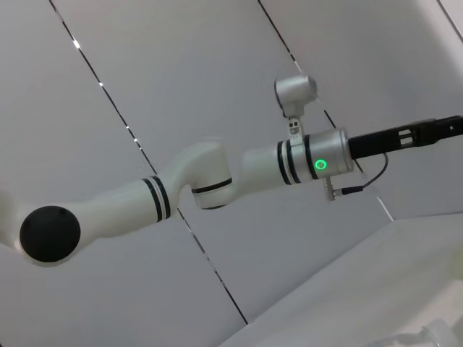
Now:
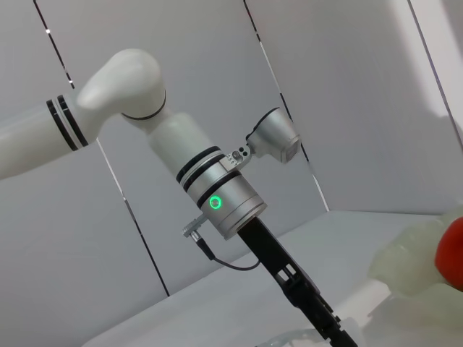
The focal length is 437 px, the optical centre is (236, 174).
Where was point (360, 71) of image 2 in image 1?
[403, 78]
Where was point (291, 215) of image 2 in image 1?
[355, 229]
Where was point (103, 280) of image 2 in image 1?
[184, 315]
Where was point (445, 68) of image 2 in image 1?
out of view
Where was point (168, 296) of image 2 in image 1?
[246, 323]
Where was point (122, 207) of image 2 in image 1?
[191, 242]
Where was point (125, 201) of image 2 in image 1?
[194, 236]
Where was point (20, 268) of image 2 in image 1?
[107, 312]
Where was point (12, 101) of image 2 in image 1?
[83, 159]
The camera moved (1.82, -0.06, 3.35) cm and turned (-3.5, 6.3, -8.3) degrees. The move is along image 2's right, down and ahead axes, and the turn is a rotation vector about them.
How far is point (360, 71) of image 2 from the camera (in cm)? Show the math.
Match in image 1: (403, 78)
Lens distortion: small
Corrected for the turn = (403, 78) rotated by (3.5, -6.3, 8.3) degrees = (365, 75)
Disparity in x = 365 − 360 = 5 px, too small to triangulate
Estimated depth ≈ 75.0 cm
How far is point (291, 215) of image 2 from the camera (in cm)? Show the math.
Match in image 1: (355, 229)
Lens distortion: small
Corrected for the turn = (355, 229) rotated by (3.5, -6.3, 8.3) degrees = (297, 214)
Disparity in x = 297 − 291 = 6 px, too small to triangulate
Estimated depth ≈ 100.4 cm
